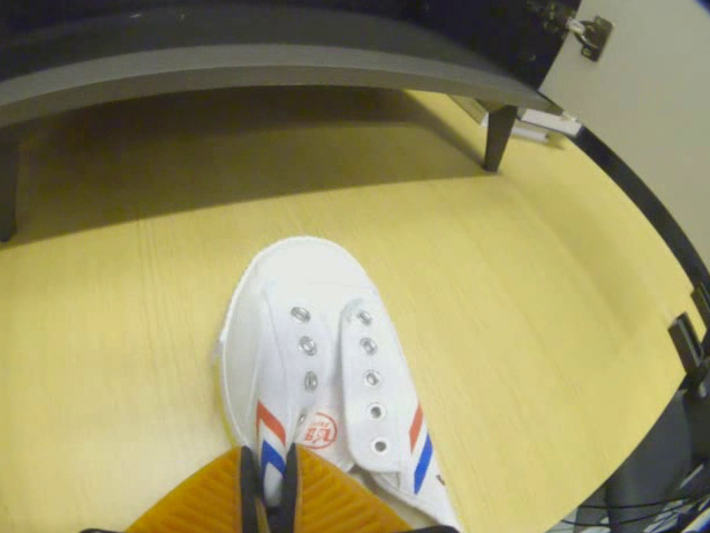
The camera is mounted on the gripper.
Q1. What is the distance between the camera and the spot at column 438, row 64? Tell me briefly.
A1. It's 0.244 meters away.

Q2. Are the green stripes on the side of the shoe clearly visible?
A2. The stripes on the shoe are not green; they are red and blue.

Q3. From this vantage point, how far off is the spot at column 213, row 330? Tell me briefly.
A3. 0.190 meters.

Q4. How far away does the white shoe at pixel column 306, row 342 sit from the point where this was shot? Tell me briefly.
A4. Looks like 0.157 meters.

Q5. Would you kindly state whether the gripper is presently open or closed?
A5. The gripper appears to be closed, with its two orange fingers nearly meeting at the bottom of the view.

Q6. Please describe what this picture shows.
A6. The picture shows a white canvas shoe without laces on a light wood-grain surface, with orange gripper fingers at the near end of the shoe and a dark structure on short legs behind it.

